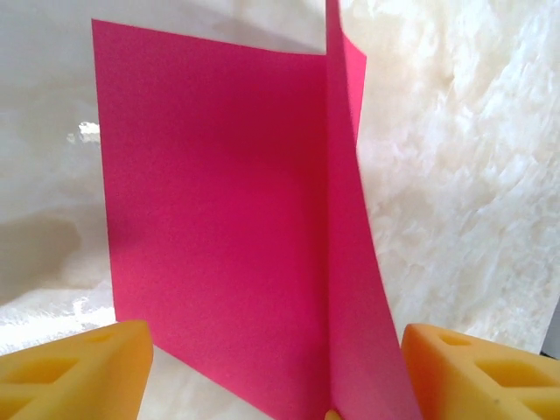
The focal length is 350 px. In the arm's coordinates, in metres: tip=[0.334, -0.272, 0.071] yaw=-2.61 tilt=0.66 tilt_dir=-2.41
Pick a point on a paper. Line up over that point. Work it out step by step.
Paper: at (241, 248)
Where the gripper would land: (194, 266)
Offset right in the picture ≈ 0.020 m
Offset up in the picture ≈ 0.003 m
Picture right, in the arm's axes = (cos(yaw), sin(yaw)) = (cos(-2.61), sin(-2.61)) = (-0.862, -0.507)
Picture up, in the arm's axes = (-sin(yaw), cos(yaw)) = (0.507, -0.862)
Move = offset right × picture right + offset up × picture up = 0.020 × (-0.862, -0.507) + 0.003 × (0.507, -0.862) = (-0.016, -0.013) m
Target = tip + move = (0.334, -0.272) + (-0.016, -0.013) = (0.318, -0.285) m
Distance to move = √((-0.016)² + (-0.013)²) = 0.021 m
Lined up already (within 0.02 m)? 0.021 ≥ 0.02, so no
